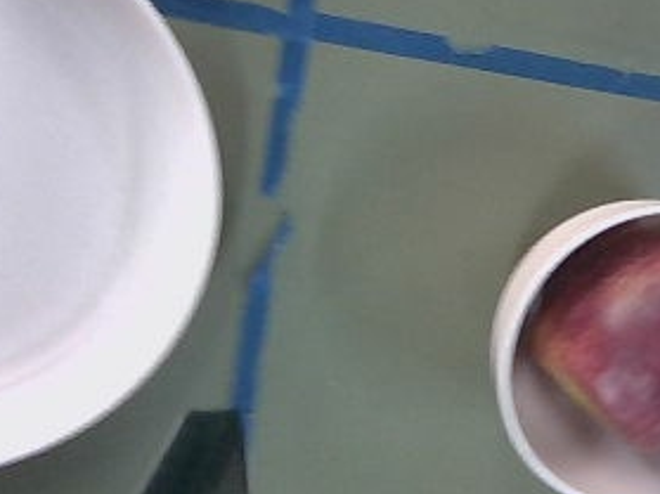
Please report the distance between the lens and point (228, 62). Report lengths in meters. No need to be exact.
0.39
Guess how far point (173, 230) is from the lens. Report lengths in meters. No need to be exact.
0.39
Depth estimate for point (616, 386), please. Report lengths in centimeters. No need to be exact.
38
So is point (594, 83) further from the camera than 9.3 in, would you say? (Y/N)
Y.
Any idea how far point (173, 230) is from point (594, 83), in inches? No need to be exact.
6
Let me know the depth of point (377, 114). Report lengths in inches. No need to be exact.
16
